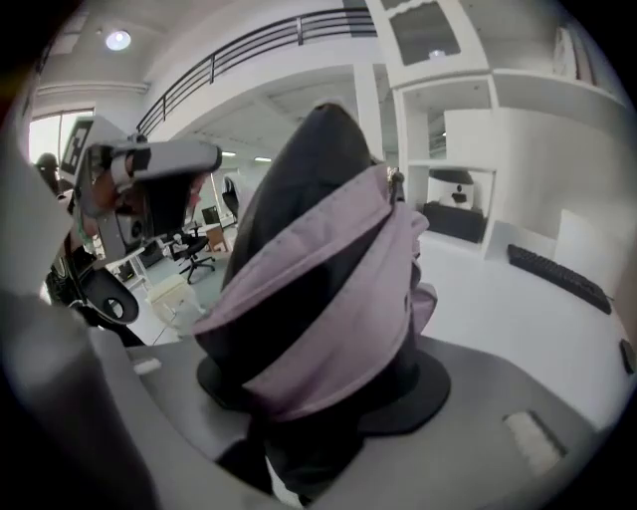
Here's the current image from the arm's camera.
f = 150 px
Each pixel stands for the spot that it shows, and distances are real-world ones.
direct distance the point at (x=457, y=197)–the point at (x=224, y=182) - 187.1 centimetres.
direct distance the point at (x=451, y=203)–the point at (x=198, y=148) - 64.4 centimetres.
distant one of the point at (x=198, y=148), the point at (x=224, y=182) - The point at (x=224, y=182).
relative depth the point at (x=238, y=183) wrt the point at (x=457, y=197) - 32.9 centimetres.
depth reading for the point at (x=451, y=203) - 41.0 centimetres.
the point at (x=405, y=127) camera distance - 34.6 centimetres.
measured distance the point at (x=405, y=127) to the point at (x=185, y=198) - 56.1 centimetres.
